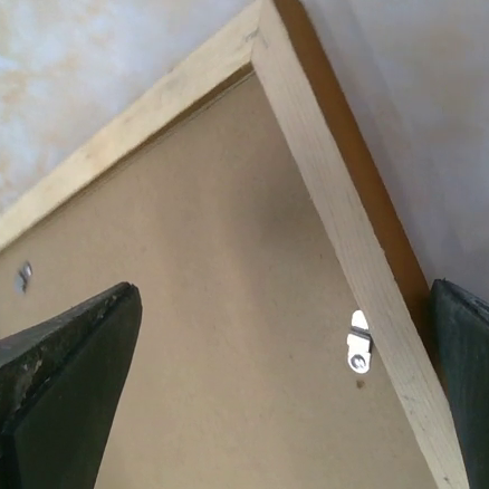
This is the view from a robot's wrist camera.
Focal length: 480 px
[request] Find the distance between the small metal clip at (360, 337) and the camera. Roughly is fine.
[reply] 165 mm
[request] sideways move needed to align with the small metal clip at (360, 337)? Roughly is fine.
[reply] right 26 mm
